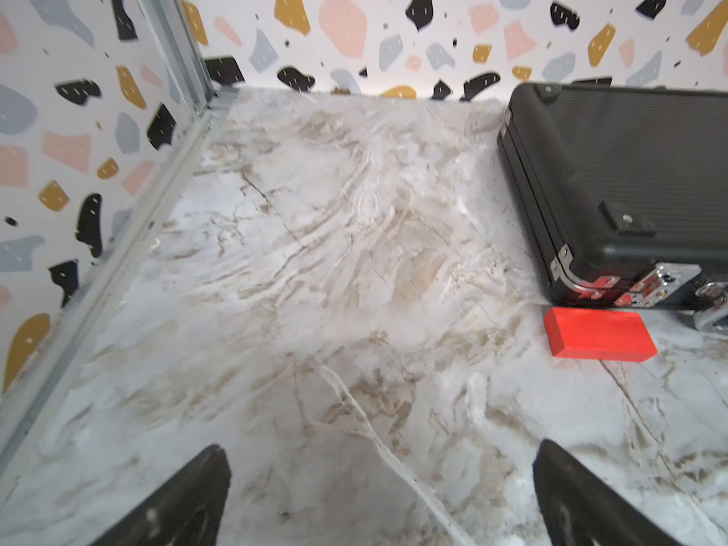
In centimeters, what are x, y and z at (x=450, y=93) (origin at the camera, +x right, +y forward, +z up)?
(12.2, 42.8, 23.2)

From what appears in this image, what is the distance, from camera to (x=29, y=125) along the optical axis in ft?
0.837

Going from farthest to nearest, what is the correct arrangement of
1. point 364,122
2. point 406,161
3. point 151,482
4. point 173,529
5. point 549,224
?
1. point 364,122
2. point 406,161
3. point 549,224
4. point 151,482
5. point 173,529

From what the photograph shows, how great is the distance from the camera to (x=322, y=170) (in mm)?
312

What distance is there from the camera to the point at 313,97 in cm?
39.7

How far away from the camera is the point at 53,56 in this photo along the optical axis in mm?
271

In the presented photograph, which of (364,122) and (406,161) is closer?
(406,161)

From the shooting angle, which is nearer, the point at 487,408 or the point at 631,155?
the point at 487,408

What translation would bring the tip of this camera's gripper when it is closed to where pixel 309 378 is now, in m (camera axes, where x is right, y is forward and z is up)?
(-0.039, 0.099, -0.009)

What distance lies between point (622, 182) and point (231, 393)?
291 mm

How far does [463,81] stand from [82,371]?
48.3cm

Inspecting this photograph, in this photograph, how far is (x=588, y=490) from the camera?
6.8 centimetres

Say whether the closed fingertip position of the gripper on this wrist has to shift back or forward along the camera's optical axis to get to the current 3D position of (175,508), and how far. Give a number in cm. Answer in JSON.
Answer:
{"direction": "back", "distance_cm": 2.1}

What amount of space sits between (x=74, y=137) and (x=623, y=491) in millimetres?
473

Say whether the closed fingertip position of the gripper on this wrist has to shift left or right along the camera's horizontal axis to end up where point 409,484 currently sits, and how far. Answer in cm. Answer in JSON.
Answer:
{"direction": "right", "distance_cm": 1.9}

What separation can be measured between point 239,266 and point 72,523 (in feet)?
0.510

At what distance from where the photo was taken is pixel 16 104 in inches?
9.70

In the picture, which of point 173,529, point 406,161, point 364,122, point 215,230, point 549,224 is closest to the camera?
point 173,529

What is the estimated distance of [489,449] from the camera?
0.168 metres

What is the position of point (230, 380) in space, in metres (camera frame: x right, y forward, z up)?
(-0.082, 0.193, -0.063)

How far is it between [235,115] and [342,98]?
0.131m

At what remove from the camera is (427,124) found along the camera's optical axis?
362 mm

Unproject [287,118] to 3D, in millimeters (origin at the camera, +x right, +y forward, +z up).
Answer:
(-88, 368, 167)

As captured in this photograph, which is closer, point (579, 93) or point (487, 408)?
point (487, 408)

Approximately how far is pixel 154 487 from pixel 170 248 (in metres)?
0.160

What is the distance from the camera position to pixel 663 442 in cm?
16.7

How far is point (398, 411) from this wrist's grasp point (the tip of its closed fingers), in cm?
9.2
